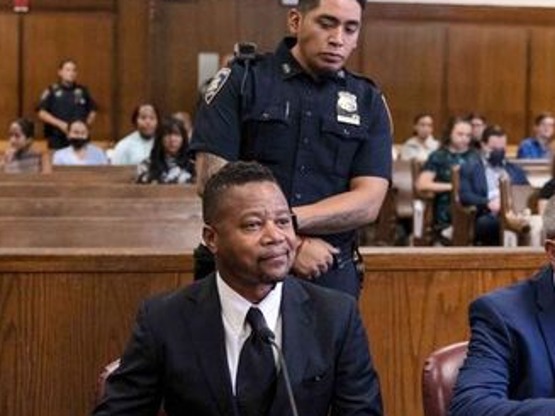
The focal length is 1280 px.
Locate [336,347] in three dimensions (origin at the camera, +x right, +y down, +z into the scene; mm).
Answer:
(124, 290, 2667)

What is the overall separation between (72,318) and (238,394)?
160cm

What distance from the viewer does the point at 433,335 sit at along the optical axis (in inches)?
170

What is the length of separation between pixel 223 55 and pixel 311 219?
34.5 ft

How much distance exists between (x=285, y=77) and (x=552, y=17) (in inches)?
468

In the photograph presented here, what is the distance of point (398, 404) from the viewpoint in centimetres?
429

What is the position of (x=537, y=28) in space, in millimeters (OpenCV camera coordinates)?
(2980, -2064, 14773)

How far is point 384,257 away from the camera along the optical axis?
423 cm

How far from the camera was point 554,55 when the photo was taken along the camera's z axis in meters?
14.9

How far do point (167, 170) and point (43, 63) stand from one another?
197 inches

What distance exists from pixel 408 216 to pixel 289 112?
7.81 metres

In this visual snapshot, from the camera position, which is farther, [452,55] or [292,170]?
[452,55]

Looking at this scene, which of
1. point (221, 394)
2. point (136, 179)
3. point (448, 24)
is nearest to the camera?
point (221, 394)

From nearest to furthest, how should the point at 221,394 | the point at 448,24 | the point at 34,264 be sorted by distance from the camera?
the point at 221,394
the point at 34,264
the point at 448,24

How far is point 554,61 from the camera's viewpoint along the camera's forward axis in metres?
14.9

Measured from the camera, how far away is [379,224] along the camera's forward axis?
10207mm

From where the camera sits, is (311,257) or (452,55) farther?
(452,55)

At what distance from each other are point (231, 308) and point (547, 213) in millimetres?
706

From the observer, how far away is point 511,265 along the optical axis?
438 cm

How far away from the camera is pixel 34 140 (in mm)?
13622

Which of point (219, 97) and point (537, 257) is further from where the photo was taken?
point (537, 257)

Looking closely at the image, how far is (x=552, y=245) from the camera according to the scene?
2.76 metres

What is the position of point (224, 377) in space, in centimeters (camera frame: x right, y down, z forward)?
(-10, 34, 254)
